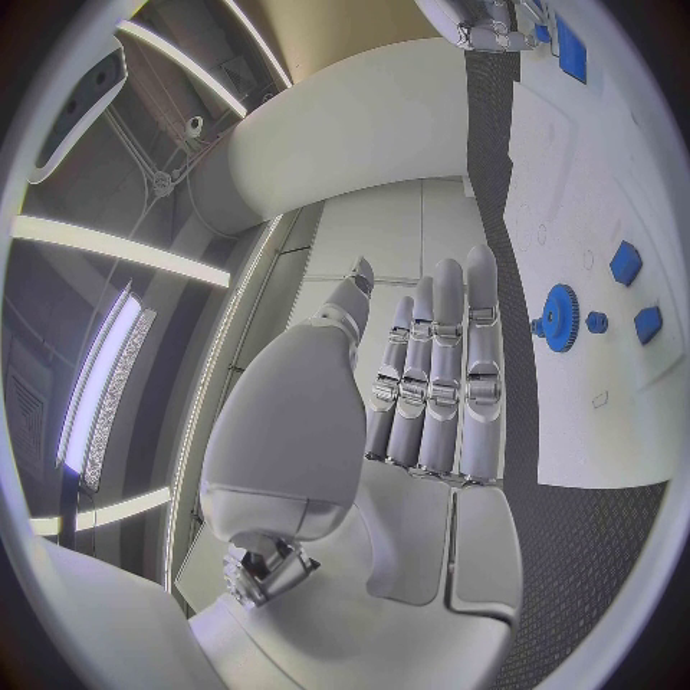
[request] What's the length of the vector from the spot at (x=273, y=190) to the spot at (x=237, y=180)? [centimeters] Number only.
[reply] 31
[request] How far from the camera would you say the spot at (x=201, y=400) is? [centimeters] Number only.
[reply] 117
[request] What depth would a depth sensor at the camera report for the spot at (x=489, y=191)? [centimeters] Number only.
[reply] 34
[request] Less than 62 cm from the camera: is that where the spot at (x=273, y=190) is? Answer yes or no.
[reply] No.
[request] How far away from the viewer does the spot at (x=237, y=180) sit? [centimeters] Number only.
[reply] 118
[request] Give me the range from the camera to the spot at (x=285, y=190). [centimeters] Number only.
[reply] 128
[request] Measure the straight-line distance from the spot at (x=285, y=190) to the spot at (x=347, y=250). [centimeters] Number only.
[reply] 65
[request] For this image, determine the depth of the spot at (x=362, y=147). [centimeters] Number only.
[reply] 100
